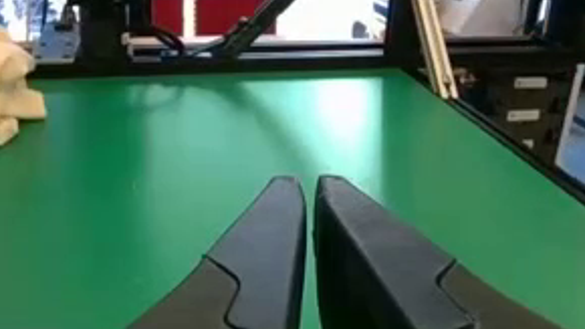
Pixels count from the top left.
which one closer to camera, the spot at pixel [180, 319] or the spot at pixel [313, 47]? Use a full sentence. Comparing how far the spot at pixel [180, 319] and the spot at pixel [313, 47] are from the camera, the nearer is the spot at pixel [180, 319].
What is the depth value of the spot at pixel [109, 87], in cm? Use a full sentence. Measured from the camera, the spot at pixel [109, 87] is 69.4 centimeters away.
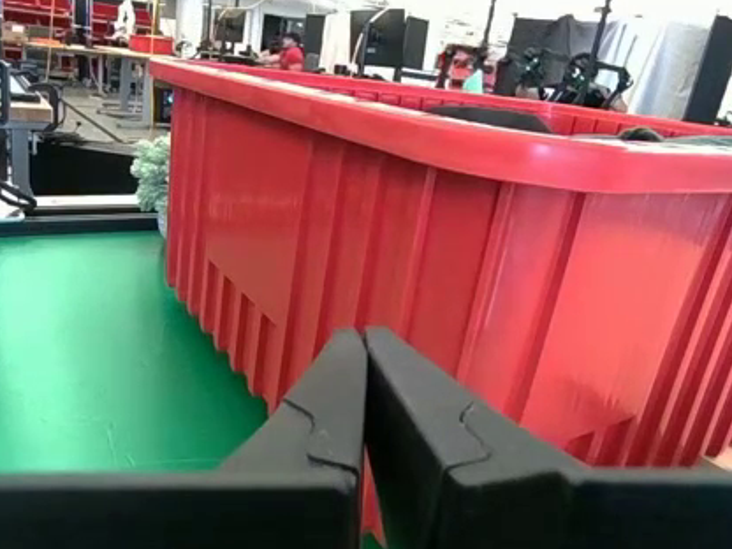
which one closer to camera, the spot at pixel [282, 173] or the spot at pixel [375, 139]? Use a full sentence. Comparing how far the spot at pixel [282, 173] and the spot at pixel [375, 139] are from the camera, the nearer is the spot at pixel [375, 139].
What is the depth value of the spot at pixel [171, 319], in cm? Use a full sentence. Measured from the camera, the spot at pixel [171, 319] is 50.2 centimeters away.
